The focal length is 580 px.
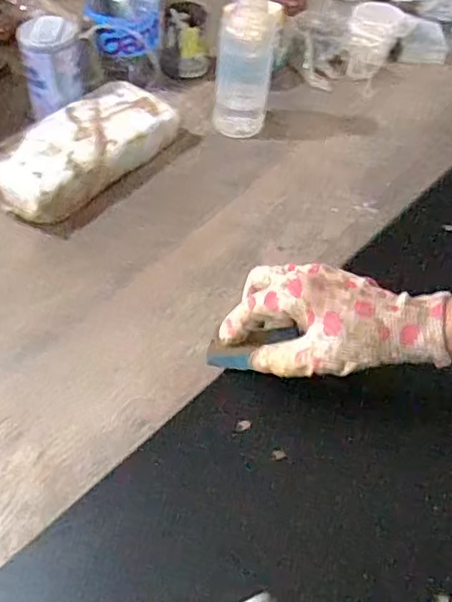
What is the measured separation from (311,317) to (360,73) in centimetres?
61.5

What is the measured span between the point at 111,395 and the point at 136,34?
0.509 meters

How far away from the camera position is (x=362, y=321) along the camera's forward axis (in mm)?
390

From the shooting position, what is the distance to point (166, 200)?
2.204 feet

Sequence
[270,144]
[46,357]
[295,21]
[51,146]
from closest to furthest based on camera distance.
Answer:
1. [46,357]
2. [51,146]
3. [270,144]
4. [295,21]

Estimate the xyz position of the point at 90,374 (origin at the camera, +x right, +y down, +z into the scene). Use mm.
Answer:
(-126, 67, 531)

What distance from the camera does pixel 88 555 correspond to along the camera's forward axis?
0.389 meters

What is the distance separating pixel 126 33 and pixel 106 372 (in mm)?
482

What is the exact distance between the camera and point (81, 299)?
0.578 m

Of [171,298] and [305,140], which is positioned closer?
[171,298]

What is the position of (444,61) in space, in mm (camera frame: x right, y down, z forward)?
(337, -373, 931)

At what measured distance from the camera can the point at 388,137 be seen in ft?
2.637

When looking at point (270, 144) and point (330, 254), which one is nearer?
point (330, 254)

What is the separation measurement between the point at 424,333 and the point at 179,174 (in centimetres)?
40.1

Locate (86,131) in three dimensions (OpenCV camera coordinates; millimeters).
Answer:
(-161, -194, 653)

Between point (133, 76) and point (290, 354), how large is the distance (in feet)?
1.868

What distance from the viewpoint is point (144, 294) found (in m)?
0.589

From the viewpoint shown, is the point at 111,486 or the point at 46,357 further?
the point at 46,357

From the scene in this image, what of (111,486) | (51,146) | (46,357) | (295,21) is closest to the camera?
(111,486)

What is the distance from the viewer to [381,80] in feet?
2.894

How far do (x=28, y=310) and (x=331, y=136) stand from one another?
1.505 feet

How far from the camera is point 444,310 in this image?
0.396 metres

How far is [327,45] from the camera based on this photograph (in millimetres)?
875
